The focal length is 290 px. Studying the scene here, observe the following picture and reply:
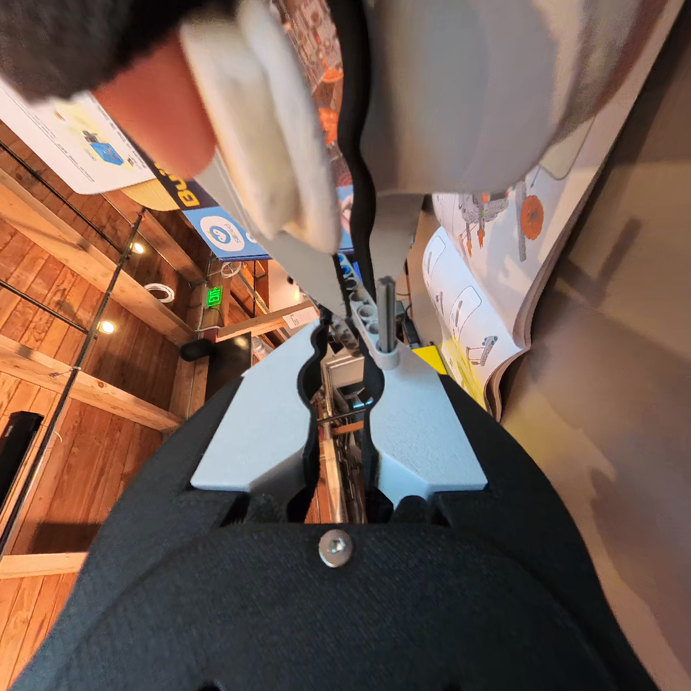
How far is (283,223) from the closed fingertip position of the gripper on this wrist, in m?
0.115

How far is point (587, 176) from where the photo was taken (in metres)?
0.083

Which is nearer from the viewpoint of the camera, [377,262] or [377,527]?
[377,527]

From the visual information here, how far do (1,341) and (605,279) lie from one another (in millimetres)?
3002

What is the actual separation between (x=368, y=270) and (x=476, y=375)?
13.7 cm

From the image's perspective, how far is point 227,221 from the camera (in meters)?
0.283

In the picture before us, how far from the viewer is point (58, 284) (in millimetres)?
2684

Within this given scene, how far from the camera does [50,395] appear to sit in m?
2.362

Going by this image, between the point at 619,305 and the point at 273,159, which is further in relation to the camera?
the point at 619,305

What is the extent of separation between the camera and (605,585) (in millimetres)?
150

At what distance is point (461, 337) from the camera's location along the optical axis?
0.672 ft

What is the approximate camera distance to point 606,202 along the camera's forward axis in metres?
0.085

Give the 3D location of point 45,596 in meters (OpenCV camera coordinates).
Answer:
(-2.053, 1.718, 1.982)

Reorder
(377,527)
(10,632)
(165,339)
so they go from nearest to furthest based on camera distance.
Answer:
(377,527)
(10,632)
(165,339)

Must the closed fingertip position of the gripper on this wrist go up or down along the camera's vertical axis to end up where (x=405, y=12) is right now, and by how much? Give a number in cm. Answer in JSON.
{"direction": "up", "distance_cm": 3.6}

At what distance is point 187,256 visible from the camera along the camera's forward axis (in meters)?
4.334

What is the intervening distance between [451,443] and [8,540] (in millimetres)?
2583

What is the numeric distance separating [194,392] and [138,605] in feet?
13.102

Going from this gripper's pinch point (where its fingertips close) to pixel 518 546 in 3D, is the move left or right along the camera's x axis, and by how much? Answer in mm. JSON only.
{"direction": "right", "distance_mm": 32}

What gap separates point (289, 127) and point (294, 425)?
0.066 metres

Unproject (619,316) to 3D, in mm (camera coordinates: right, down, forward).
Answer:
(88, -9, 93)

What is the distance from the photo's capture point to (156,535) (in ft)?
0.182

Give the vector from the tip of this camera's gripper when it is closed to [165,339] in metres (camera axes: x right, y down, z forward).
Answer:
(-2.382, -0.064, 3.690)

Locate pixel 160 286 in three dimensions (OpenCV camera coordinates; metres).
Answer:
(-2.142, -0.686, 3.361)

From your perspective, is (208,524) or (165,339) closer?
(208,524)

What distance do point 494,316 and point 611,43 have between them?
0.159 meters

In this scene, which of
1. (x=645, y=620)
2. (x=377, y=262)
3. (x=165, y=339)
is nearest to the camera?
(x=377, y=262)
